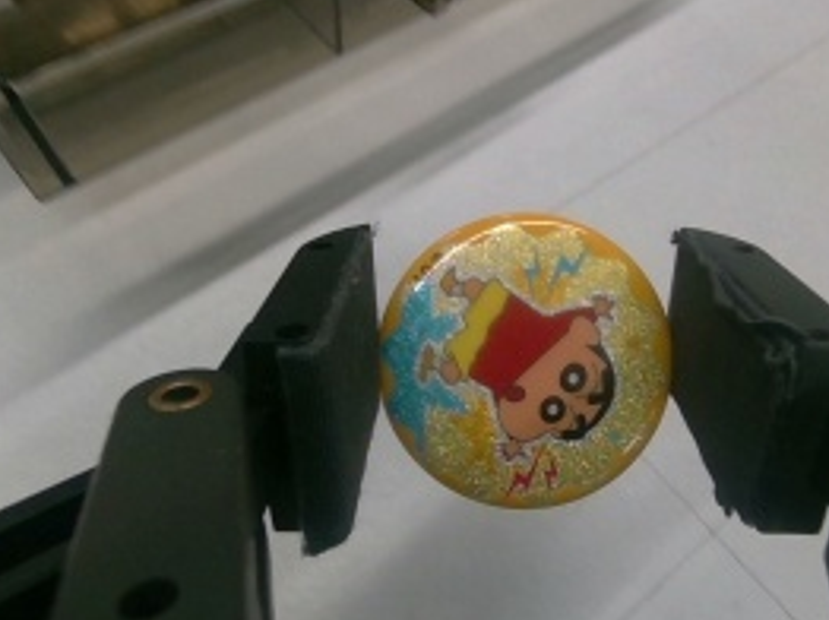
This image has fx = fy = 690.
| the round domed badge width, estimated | 4 cm. |
